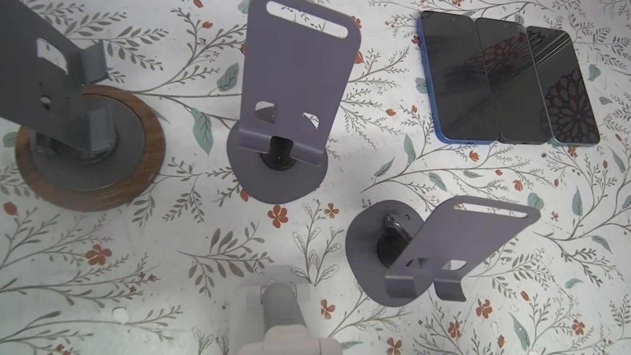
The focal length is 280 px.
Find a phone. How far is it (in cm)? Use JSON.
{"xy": [465, 122], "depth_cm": 29.4}
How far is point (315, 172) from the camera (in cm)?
25.1
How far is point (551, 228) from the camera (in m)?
0.30
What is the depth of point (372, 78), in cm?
29.0
